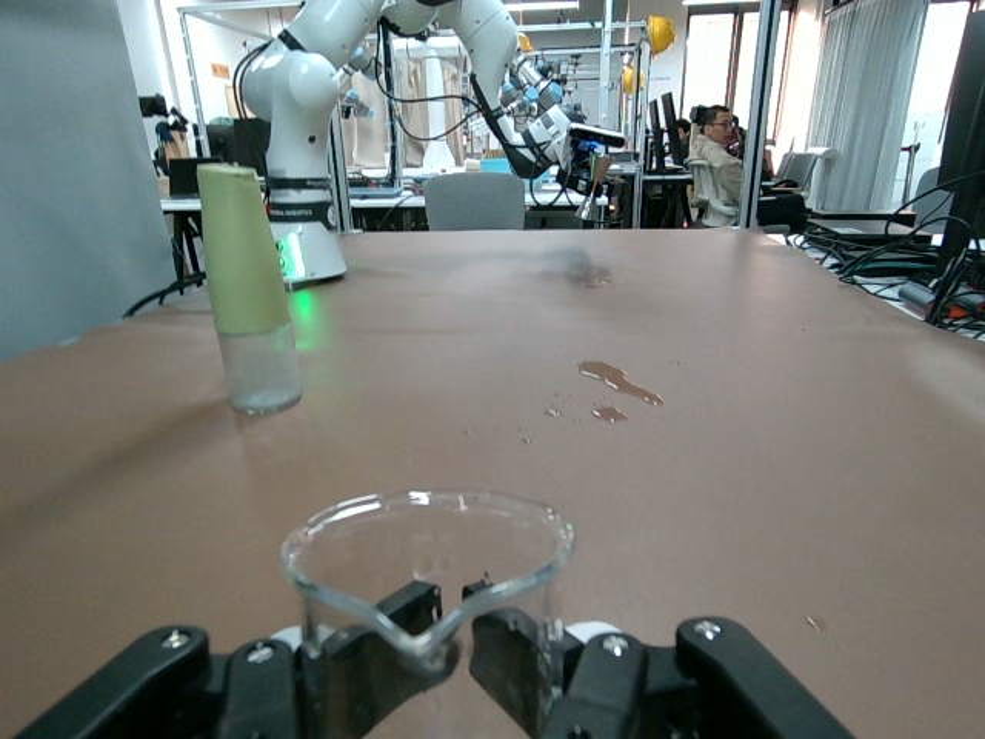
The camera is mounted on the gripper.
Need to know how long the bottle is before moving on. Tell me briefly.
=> Best guess, 0.238 m.
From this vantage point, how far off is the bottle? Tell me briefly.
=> Its depth is about 0.556 m.
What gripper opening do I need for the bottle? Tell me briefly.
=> About 0.069 m across.
